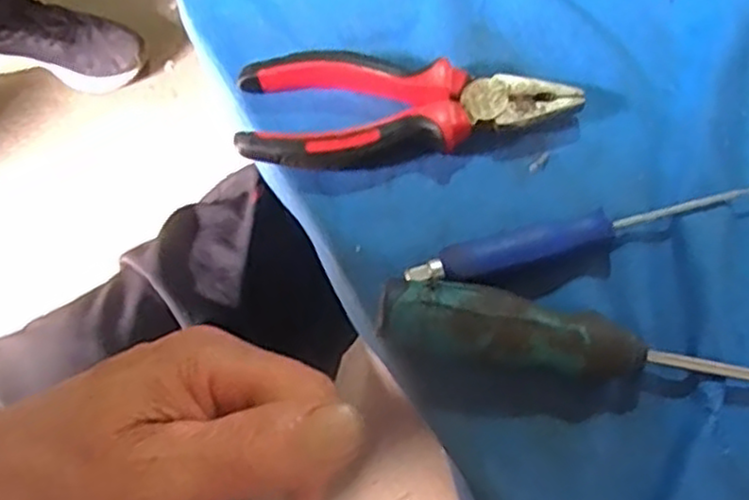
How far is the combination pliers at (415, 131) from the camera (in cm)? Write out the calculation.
Edges: (243, 92), (583, 92)
Actual size parallel to the image plane ≈ 15.8 cm
Apparent size = 583 − 243 = 340 px
Focal length ≈ 730 px
Distance from the camera = focal length × actual size ÷ apparent size = 730 × 15.8 ÷ 340 = 33.9 cm
